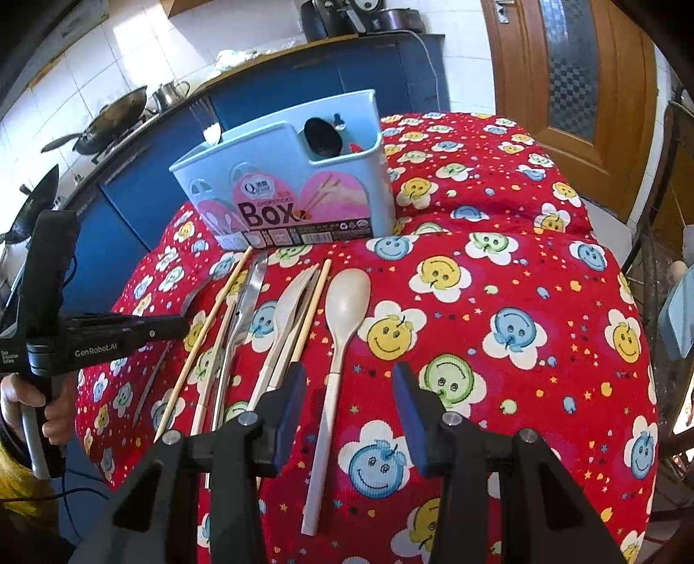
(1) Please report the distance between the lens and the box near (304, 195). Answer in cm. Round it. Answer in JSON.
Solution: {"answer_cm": 19}
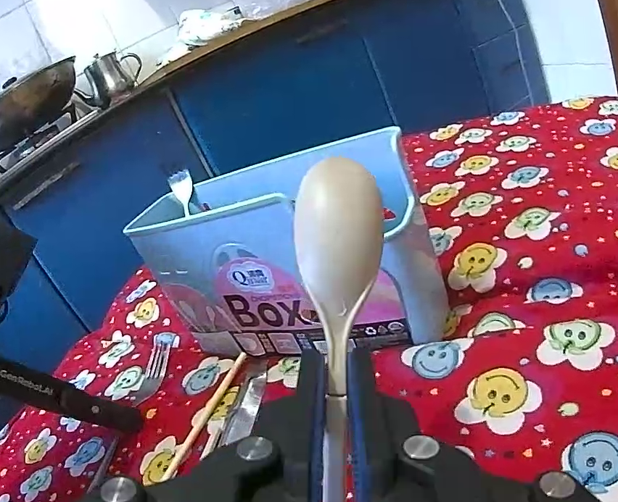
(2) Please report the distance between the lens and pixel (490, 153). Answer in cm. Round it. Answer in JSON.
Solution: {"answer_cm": 39}
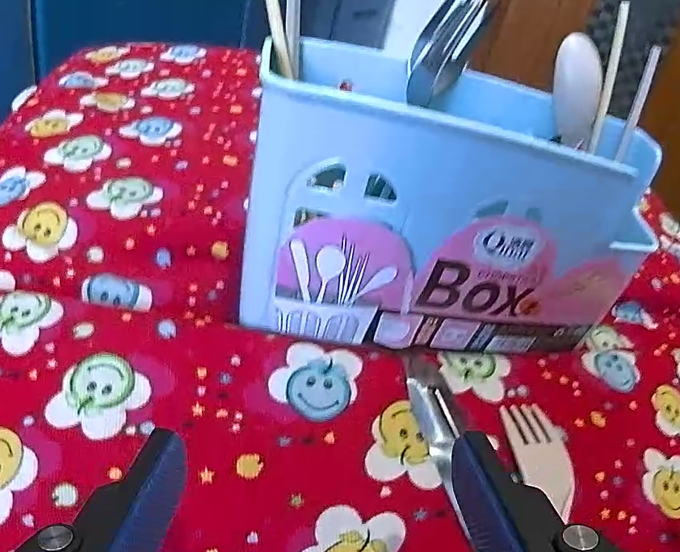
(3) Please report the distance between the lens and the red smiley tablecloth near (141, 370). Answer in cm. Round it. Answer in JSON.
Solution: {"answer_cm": 18}
